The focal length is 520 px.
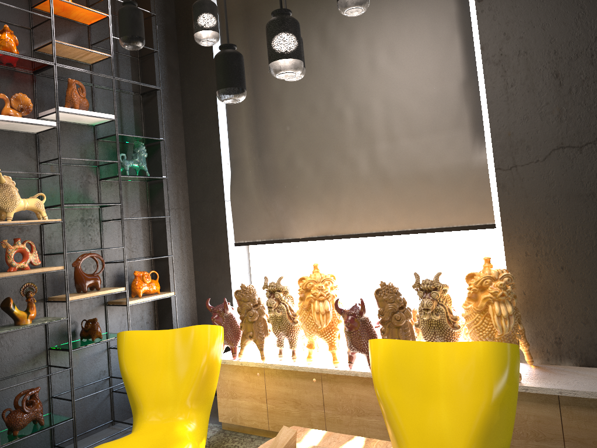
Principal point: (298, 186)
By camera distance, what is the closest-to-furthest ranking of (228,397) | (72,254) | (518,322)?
(518,322)
(228,397)
(72,254)

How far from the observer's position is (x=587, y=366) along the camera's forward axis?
2.82m

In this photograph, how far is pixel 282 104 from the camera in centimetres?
420

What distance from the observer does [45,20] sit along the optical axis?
376cm

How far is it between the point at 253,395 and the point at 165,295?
122 centimetres

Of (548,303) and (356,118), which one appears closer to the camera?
(548,303)

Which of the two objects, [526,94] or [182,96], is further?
[182,96]

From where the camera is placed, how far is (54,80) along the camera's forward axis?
3.68m

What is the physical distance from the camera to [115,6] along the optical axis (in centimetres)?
455

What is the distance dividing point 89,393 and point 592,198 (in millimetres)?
3705

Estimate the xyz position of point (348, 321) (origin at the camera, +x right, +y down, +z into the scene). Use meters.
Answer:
(0.30, 0.80, 3.06)

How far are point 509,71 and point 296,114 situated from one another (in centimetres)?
166

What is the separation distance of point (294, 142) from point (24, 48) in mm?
2127

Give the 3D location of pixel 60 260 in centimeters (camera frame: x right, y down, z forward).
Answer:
(-178, 55, 385)

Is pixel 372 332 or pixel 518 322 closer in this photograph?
pixel 518 322

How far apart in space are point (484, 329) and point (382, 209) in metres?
1.25

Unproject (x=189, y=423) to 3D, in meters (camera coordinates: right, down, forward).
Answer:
(-0.61, 1.34, 2.91)

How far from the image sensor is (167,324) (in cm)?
449

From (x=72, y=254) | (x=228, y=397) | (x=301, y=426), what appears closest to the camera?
(x=301, y=426)

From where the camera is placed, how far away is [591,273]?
9.23 ft

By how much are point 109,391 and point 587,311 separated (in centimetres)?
344

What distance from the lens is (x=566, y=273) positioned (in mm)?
2878

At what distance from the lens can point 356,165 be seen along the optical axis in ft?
12.6
